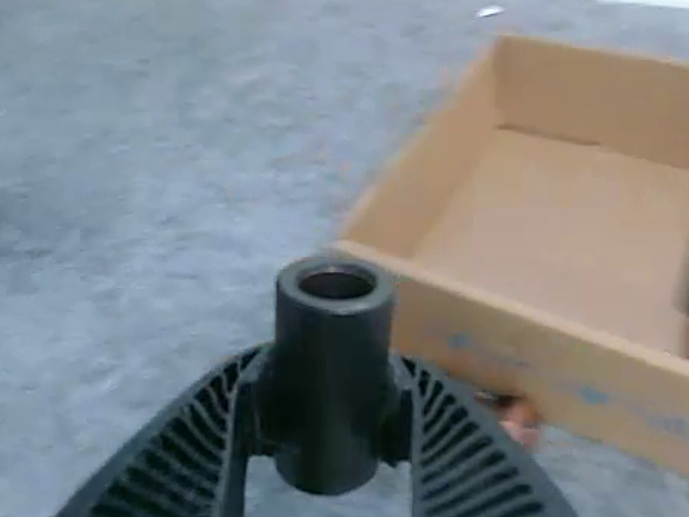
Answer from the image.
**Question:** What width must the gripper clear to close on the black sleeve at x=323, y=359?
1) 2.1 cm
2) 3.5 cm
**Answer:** 1)

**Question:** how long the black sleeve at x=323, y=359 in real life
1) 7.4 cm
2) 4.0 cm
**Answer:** 2)

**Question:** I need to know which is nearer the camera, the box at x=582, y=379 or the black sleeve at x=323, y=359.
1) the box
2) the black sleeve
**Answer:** 2)

